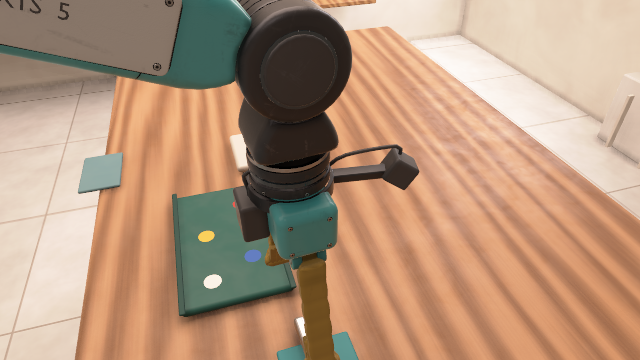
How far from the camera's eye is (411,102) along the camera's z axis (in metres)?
1.026

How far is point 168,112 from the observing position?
99.8cm

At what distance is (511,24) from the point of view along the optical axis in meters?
3.004

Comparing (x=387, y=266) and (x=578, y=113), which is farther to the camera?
(x=578, y=113)

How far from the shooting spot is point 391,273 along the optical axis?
2.038 feet

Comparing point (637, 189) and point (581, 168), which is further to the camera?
point (581, 168)

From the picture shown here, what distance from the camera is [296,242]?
0.324 metres

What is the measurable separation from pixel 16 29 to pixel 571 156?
244.8cm

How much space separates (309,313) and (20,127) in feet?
8.977

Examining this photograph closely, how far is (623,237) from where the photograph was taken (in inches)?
26.51

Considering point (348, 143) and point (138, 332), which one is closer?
point (138, 332)

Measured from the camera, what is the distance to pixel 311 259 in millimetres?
346

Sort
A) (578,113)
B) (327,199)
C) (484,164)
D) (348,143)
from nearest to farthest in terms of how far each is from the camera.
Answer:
1. (327,199)
2. (484,164)
3. (348,143)
4. (578,113)

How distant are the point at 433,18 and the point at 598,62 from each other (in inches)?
53.62

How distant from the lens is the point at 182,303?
56.2 cm

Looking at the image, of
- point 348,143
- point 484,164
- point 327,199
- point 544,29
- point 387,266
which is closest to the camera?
point 327,199

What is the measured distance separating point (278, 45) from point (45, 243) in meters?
1.886

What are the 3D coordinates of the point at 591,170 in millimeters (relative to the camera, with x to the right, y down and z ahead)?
(1303, -46, 2115)

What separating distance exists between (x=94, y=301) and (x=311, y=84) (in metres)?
0.490

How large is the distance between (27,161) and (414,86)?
80.61 inches

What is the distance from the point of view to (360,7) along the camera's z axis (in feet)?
10.566

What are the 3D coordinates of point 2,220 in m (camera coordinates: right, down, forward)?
(-1.347, 0.172, 1.870)

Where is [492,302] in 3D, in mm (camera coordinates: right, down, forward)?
(227, 161, 581)
